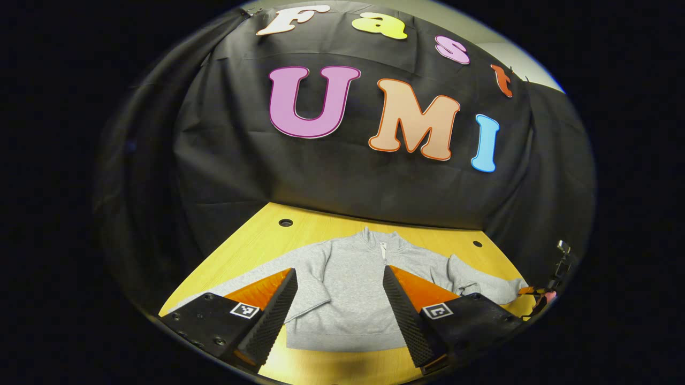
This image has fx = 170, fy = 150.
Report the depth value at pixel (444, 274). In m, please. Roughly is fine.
About 0.38 meters.
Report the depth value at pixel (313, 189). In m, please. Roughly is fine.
About 0.62 meters.
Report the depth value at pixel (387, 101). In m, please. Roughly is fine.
About 0.46 meters.
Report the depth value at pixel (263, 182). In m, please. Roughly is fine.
About 0.63 meters.
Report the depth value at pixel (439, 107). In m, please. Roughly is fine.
About 0.46 meters.
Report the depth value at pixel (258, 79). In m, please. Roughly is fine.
About 0.43 meters.
